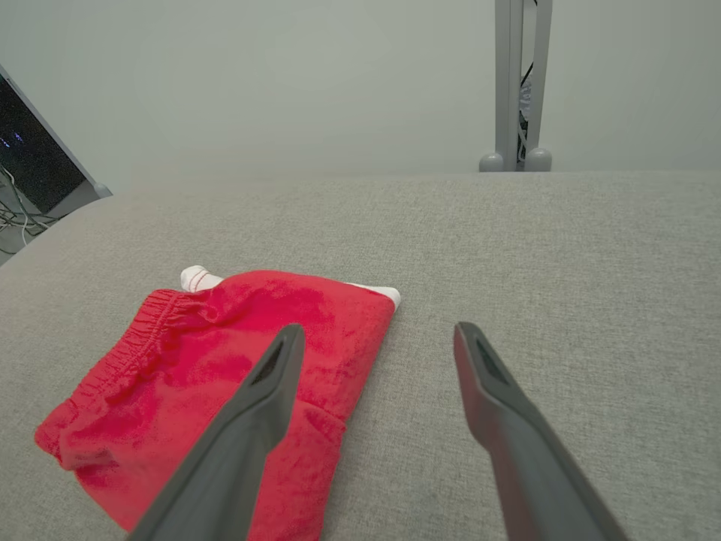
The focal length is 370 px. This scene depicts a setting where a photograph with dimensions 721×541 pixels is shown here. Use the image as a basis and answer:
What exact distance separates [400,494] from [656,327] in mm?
161

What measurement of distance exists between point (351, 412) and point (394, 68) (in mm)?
538

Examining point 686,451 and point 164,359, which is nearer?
point 686,451

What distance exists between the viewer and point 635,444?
0.151m

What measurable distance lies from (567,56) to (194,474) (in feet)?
2.056

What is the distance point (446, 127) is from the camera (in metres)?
0.610

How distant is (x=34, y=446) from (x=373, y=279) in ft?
0.839

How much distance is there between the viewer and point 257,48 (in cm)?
61.9

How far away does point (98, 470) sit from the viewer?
0.166 m

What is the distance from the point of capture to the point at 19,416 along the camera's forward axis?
0.261 meters

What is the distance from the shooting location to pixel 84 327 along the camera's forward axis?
313 millimetres

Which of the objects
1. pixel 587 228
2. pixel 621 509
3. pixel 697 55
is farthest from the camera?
pixel 697 55

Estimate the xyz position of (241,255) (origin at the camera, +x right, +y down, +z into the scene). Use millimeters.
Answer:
(-105, -13, 333)

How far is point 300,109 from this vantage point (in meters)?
0.671

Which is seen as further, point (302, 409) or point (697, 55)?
point (697, 55)

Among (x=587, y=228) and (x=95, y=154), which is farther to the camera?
(x=95, y=154)

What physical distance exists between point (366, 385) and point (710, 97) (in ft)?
1.976

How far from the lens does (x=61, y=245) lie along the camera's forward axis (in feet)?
1.525

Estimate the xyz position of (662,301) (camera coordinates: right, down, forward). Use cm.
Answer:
(17.1, 1.7, 20.1)

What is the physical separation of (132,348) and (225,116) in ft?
2.080

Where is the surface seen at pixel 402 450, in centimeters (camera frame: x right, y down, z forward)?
(2.0, 8.8, 17.5)

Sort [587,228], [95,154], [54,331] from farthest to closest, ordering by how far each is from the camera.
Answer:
[95,154] > [54,331] > [587,228]

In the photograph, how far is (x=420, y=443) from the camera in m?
0.175
